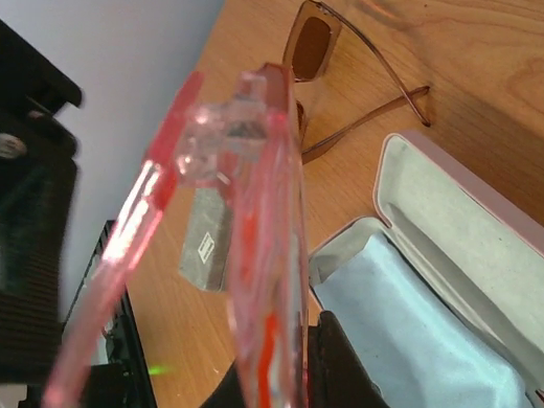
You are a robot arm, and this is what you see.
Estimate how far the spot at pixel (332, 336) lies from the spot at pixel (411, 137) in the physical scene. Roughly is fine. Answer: about 178 mm
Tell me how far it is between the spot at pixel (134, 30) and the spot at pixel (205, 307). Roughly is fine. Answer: about 404 mm
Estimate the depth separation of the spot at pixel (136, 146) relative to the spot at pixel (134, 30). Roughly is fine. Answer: about 116 mm
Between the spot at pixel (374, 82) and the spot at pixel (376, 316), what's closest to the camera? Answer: the spot at pixel (376, 316)
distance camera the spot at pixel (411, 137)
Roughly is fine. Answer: about 230 mm
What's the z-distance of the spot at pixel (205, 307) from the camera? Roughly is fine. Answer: about 461 mm
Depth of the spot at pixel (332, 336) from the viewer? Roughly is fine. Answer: about 78 mm
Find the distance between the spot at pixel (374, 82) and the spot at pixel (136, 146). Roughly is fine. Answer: about 495 mm
